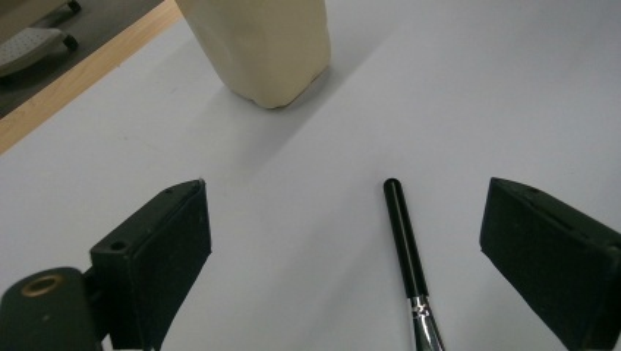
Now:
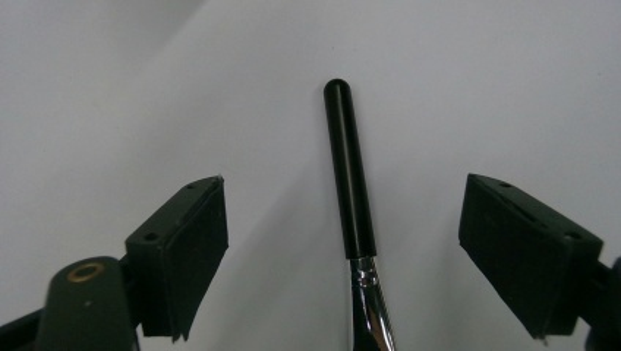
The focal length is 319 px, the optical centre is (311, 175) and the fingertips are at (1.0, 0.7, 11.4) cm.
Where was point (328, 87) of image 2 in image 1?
[386, 183]
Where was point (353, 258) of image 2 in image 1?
[412, 297]
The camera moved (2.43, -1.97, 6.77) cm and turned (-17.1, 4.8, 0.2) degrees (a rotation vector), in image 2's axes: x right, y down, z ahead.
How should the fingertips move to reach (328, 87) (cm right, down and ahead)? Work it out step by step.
Same point in image 1: (386, 183)
Lens distortion: small
Without the rotation = (386, 183) rotated by (17.1, -4.8, -0.2) degrees = (360, 86)
Shift in x = 360 - 328 = 32 px
Pixels from centre = 360 - 311 = 49 px
Depth = (focal length * move right - pixels from centre * move ahead) / shift = (319 * 2.43 - 49 * 6.77) / 32 = (775.17 - 331.73) / 32 = 443.44 / 32 = 13.9 cm
Right of the camera = (x - centre x) * depth / focal length = (328 - 311) * 13.9 / 319 = 0.7 cm
Down from the camera = (y - centre y) * depth / focal length = (87 - 175) * 13.9 / 319 = -3.8 cm
Offset = (right, down, depth) - fingertips = (0.7, -3.8, 13.9) - (1.0, 0.7, 11.4) = (-0.3, -4.5, 2.5) cm
Between the fingers? no
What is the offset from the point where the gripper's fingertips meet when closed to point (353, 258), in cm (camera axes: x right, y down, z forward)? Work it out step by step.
Same point in image 1: (412, 297)
Lens distortion: small
Without the rotation = (412, 297) rotated by (17.1, -4.8, -0.2) degrees = (378, 195)
Shift in y = 195 - 258 = -63 px
Pixels from centre = 195 - 175 = 20 px
Depth = (focal length * move down - pixels from centre * move ahead) / shift = (319 * (-1.97) - 20 * 6.77) / (-63) = (-628.43 - 135.4) / (-63) = -763.83 / (-63) = 12.1 cm
Right of the camera = (x - centre x) * depth / focal length = (353 - 311) * 12.1 / 319 = 1.6 cm
Down from the camera = (y - centre y) * depth / focal length = (258 - 175) * 12.1 / 319 = 3.1 cm
Offset = (right, down, depth) - fingertips = (1.6, 3.1, 12.1) - (1.0, 0.7, 11.4) = (0.6, 2.4, 0.7) cm
Between the fingers? no
